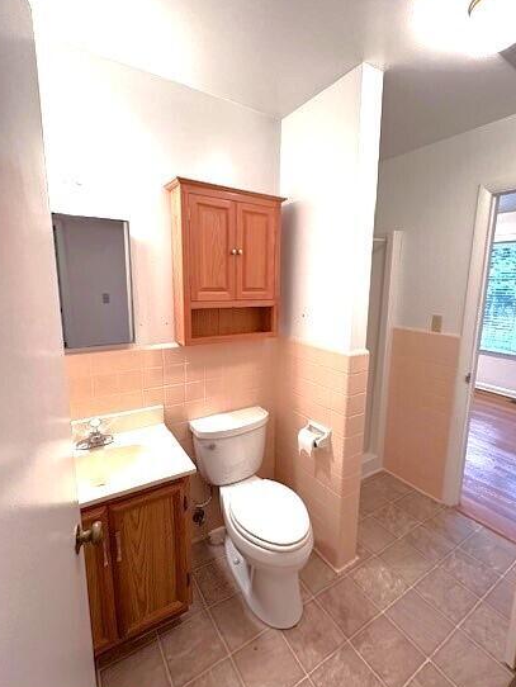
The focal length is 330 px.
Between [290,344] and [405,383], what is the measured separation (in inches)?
40.9

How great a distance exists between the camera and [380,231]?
2.38 metres

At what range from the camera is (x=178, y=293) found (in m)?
1.56

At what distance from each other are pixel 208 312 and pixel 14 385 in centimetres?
124

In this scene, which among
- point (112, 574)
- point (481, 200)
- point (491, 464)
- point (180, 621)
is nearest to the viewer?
point (112, 574)

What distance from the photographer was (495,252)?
172 inches

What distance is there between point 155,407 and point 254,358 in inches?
23.5

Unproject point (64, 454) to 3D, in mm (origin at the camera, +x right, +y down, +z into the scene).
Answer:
(-462, 265, 812)

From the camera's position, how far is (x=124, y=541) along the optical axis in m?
1.27

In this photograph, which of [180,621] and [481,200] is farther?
[481,200]

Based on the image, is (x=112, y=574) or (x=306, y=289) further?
(x=306, y=289)

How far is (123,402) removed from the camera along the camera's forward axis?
1.58 meters

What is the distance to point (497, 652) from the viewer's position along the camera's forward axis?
4.34ft

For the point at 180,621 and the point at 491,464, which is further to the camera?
the point at 491,464

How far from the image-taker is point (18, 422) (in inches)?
20.4

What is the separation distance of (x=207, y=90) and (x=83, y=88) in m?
0.54

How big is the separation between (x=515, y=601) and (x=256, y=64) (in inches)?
94.5

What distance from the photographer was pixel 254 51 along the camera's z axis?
126 cm

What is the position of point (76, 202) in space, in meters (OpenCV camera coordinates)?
(-0.75, -0.59, 1.37)

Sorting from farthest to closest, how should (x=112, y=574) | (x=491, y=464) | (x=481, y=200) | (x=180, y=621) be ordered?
(x=491, y=464)
(x=481, y=200)
(x=180, y=621)
(x=112, y=574)

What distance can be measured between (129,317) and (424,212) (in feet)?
6.41

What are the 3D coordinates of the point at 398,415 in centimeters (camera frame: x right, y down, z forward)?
(106, 53, 241)

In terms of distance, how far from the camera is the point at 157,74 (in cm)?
144
